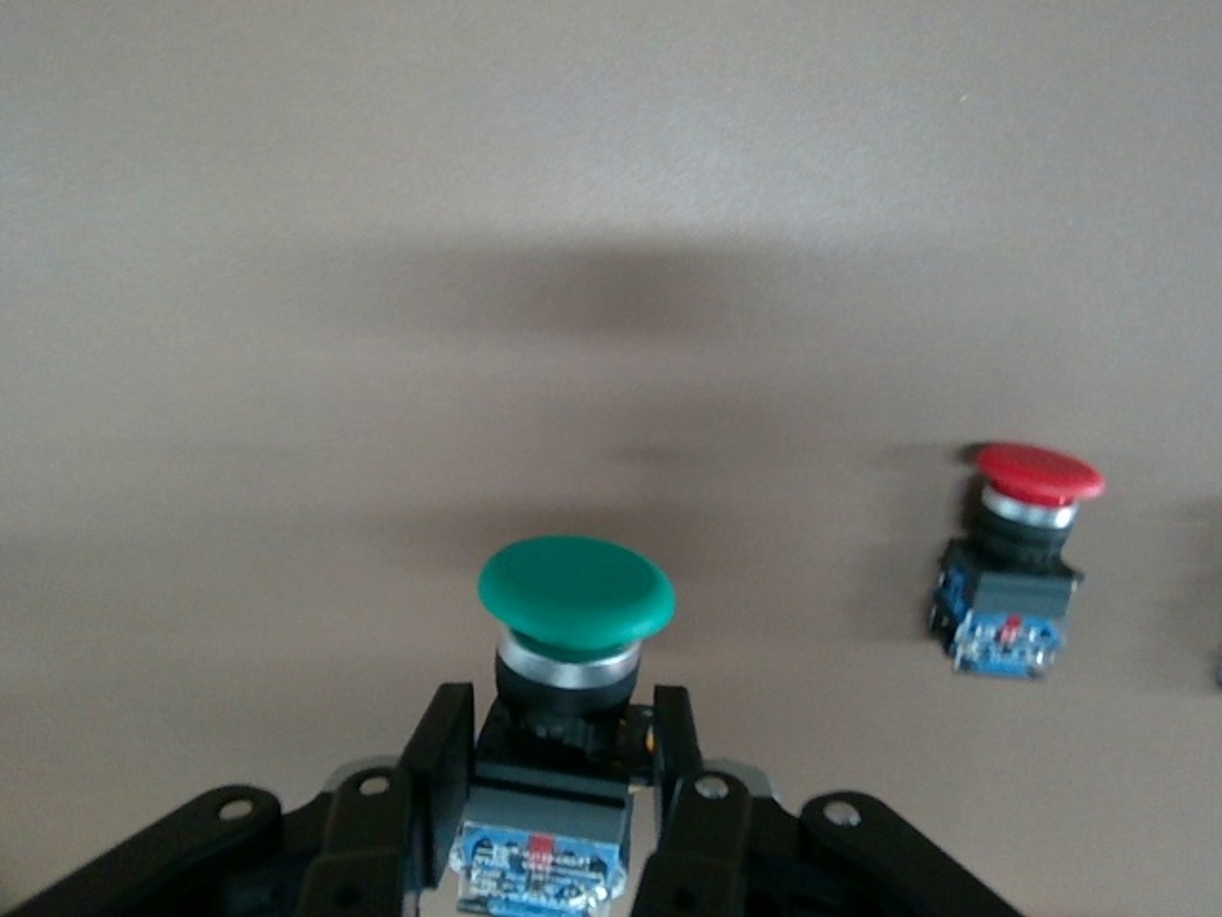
[INFO] gripper opening for the green-capped button at 579,593: 4 centimeters
[INFO] the green-capped button at 579,593 vs the red-capped button at 1033,476 closest: the green-capped button
